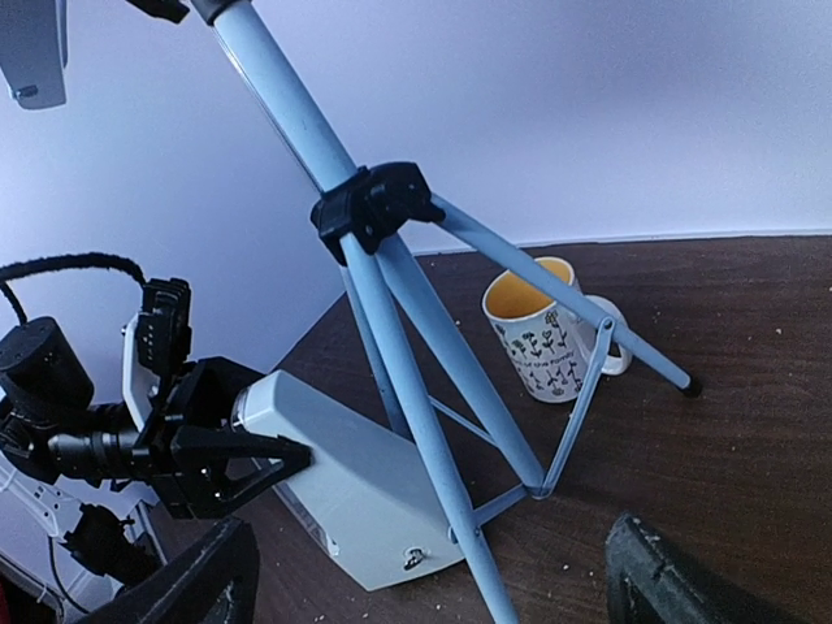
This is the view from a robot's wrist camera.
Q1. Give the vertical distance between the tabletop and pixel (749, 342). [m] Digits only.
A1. 0.000

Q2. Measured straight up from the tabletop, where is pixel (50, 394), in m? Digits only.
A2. 0.305

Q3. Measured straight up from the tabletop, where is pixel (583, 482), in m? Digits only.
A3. 0.000

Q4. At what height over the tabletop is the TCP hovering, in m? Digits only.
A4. 0.247

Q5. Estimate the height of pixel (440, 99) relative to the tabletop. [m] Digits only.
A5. 0.261

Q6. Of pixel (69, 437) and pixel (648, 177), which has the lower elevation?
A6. pixel (648, 177)

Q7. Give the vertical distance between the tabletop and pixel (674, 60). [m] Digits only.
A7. 0.222

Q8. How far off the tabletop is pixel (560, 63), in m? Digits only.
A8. 0.252

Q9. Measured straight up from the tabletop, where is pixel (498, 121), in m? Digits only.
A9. 0.199

